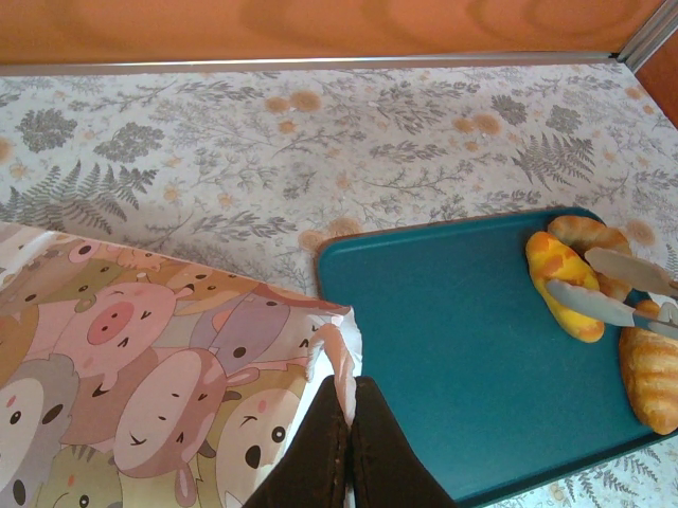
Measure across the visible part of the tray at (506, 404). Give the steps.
Real size ≈ 27.3 cm
Edges: (450, 223), (528, 488)
Size in the image = √((528 − 450)² + (488 − 223)²) = 276 px
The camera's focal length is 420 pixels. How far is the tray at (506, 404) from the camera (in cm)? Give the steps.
Depth = focal length × real size / size in the image = 420 × 27.3 / 276 = 41.5 cm
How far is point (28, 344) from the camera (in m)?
0.261
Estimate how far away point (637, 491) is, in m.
0.386
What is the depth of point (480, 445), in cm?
37.6
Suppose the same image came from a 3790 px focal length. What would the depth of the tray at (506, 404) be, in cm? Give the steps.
Depth = focal length × real size / size in the image = 3790 × 27.3 / 276 = 374.9 cm
